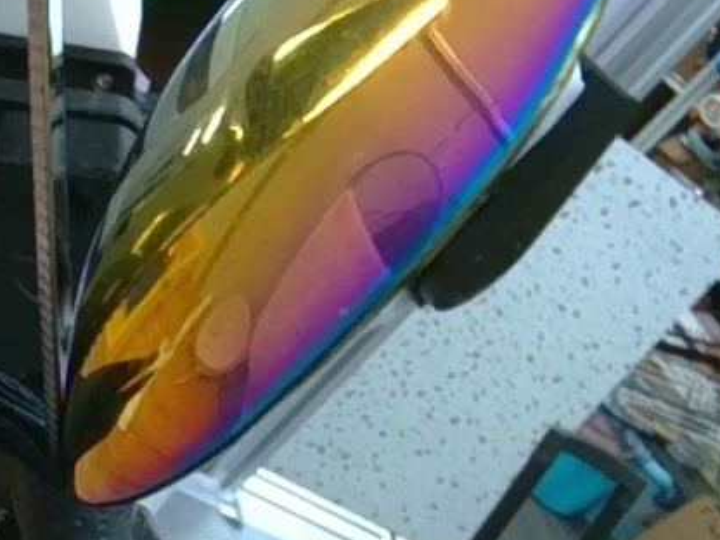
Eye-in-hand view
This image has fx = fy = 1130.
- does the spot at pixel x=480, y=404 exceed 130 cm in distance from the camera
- Yes
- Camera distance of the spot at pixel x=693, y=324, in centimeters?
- About 464.3 cm
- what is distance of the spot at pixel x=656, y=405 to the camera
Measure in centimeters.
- About 417.8 cm
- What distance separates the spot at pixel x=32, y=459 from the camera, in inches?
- About 3.7 in
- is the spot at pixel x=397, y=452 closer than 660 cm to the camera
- Yes
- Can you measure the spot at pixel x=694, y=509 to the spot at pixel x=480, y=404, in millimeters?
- About 1109 mm
